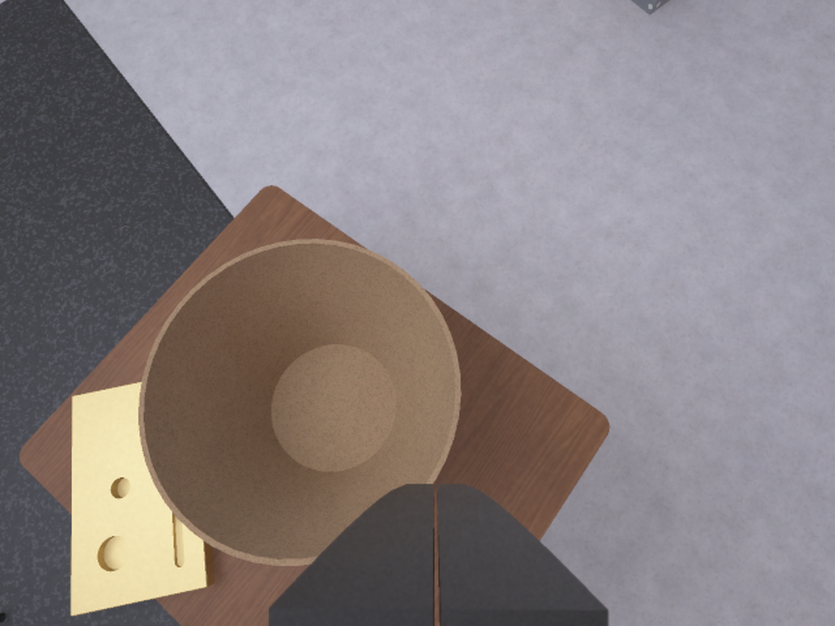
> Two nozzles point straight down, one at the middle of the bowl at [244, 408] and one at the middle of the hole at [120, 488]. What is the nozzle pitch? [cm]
15.7 cm
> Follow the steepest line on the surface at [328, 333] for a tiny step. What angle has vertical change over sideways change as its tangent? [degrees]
63°
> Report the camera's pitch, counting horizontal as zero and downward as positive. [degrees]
73°
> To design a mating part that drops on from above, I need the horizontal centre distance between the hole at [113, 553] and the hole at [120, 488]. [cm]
4.2 cm
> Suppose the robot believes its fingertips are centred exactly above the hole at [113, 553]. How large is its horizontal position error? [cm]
22.6 cm
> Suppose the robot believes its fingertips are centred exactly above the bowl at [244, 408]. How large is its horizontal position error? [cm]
9.2 cm
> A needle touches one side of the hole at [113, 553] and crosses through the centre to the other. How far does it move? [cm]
2.2 cm
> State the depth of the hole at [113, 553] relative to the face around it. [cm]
0.7 cm
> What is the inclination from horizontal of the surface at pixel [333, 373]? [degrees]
0°
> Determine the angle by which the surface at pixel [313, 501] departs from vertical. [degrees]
25°
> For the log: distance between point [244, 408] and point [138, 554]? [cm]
11.8 cm
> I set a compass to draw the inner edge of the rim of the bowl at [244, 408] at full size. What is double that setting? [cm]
17.5 cm
